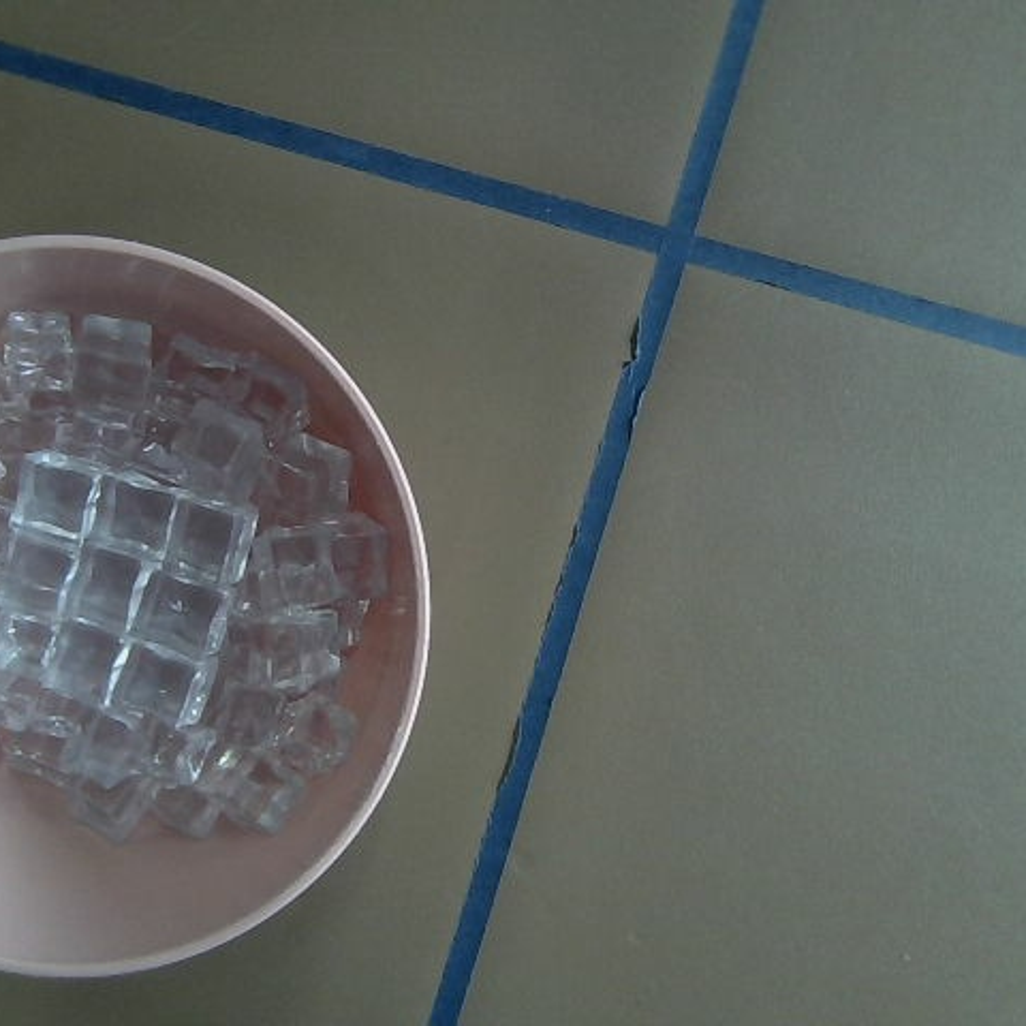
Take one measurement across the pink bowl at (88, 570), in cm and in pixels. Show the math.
True span: about 20.2 cm
Edges: (88, 238), (88, 973)
Span in the image = 973 - 238 = 735 px
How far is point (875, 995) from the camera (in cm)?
35.4
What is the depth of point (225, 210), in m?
0.36
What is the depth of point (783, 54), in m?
0.35
